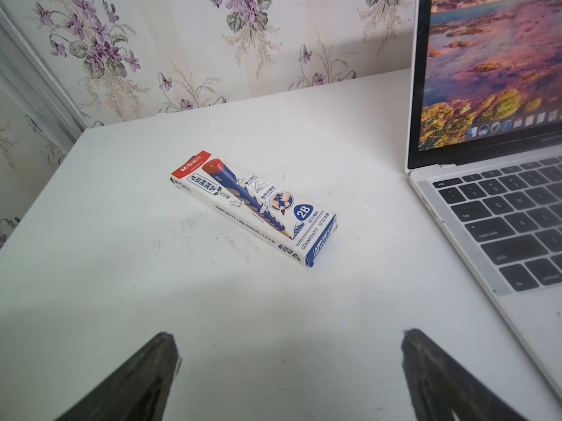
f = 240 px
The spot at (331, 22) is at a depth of 14.4 in.
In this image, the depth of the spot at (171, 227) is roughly 9.5 in.
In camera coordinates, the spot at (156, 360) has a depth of 3.3 in.
